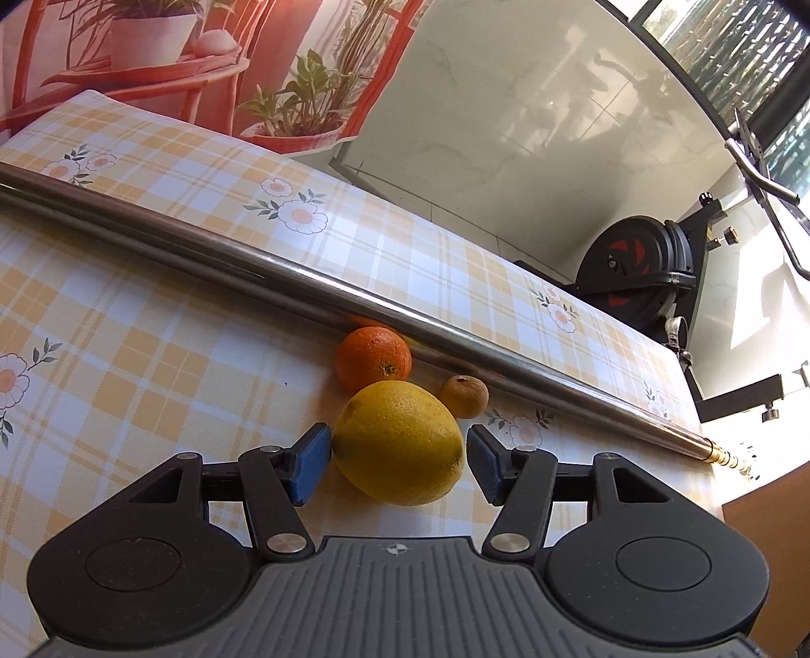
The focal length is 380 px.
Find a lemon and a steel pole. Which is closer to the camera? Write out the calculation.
Lemon: at (399, 457), depth ≈ 14.7 cm
Steel pole: at (213, 253), depth ≈ 18.5 cm
Comparison: 14.7 < 18.5
Closer: lemon
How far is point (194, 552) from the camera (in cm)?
5.3
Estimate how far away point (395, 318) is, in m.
0.214
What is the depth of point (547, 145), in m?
1.104
